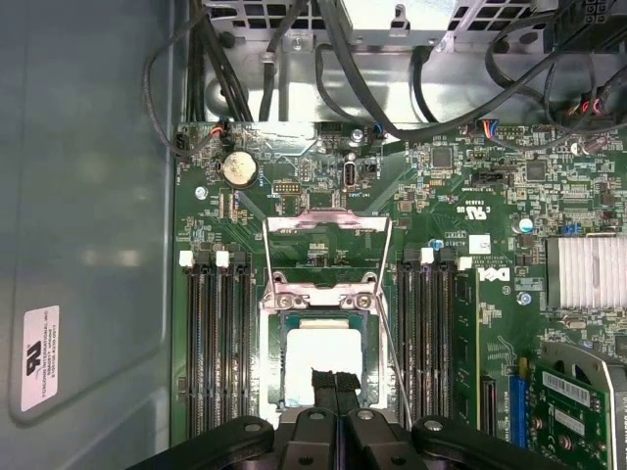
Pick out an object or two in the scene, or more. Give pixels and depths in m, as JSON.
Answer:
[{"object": "cpu", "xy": [317, 356], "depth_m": 0.223}]

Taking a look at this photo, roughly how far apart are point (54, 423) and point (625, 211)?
309 mm

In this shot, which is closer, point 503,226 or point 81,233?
point 81,233

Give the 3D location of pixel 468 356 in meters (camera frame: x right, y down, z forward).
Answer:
(0.085, 0.063, 0.208)

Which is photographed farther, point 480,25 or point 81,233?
point 480,25

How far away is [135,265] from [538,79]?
260 mm

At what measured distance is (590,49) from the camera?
0.628ft

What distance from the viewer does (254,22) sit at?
0.240 meters

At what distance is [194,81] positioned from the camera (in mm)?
255

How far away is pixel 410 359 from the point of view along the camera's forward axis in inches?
9.07

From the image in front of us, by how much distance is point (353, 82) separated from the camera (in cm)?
18.3

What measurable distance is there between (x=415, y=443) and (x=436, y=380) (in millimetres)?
143

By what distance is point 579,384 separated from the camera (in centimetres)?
17.6

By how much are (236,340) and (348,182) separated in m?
0.114

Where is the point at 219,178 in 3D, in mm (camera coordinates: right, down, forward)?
(-56, -38, 237)

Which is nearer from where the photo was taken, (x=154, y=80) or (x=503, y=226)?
(x=154, y=80)

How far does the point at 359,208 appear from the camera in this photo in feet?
0.774

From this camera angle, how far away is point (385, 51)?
10.02 inches
